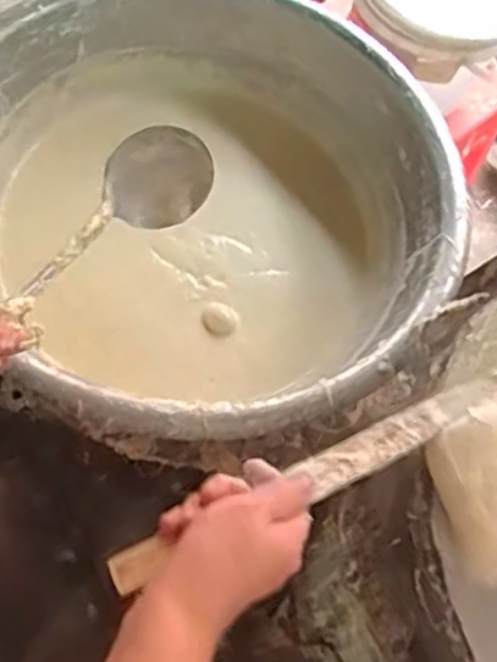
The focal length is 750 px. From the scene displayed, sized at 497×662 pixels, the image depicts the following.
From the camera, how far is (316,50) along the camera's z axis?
3.088ft

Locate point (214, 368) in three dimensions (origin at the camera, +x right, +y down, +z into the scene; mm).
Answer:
(-41, 39, 864)

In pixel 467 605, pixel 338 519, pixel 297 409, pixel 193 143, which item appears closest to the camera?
pixel 467 605

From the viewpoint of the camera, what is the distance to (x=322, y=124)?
3.230ft

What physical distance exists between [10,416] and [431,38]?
89.5 centimetres

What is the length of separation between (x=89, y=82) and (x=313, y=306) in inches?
16.20

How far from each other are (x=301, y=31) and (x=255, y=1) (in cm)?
7.1

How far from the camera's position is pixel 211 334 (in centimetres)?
87.8

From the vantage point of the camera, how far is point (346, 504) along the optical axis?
730mm

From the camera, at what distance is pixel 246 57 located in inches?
37.88

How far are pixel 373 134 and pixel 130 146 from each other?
0.463 metres

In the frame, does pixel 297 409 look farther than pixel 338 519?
No

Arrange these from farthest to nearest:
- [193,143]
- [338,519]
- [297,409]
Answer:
[338,519] → [297,409] → [193,143]

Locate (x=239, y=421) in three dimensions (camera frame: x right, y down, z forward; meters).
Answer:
(-0.009, 0.073, 0.661)

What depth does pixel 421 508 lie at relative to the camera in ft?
1.720

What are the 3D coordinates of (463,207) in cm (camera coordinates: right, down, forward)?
(22.3, -13.2, 79.7)

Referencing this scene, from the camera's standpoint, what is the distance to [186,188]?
63.0 centimetres

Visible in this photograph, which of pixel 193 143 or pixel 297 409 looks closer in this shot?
pixel 193 143

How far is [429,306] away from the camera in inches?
29.80

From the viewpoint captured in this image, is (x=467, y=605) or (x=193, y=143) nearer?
(x=467, y=605)

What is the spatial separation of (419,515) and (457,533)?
2.7 centimetres

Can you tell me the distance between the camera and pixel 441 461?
51.6 cm

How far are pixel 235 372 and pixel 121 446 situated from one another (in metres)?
0.148
